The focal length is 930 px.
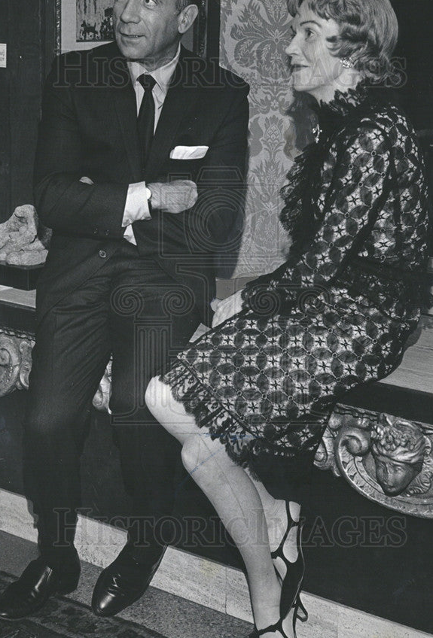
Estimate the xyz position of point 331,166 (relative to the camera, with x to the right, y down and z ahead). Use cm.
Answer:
(34, -45, 275)

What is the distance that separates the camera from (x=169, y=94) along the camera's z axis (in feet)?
9.49

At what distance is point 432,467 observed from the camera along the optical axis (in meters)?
2.80

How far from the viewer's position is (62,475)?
3.12 meters

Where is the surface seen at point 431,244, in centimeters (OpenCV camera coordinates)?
(65, -22, 281)

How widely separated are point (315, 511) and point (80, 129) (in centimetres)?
142

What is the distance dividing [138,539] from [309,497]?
598 millimetres

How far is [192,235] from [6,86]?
2.63 feet

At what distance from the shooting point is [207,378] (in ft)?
9.45

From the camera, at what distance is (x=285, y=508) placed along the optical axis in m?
2.94

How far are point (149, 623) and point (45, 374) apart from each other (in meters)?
0.89

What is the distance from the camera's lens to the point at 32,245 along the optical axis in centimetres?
308

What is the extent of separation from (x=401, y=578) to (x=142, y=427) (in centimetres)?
93

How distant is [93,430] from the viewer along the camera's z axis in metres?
3.09

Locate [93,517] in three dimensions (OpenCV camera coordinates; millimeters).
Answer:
(-411, 660, 3104)

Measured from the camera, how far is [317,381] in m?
2.83

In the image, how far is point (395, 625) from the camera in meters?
2.90

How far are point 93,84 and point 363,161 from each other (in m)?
0.89
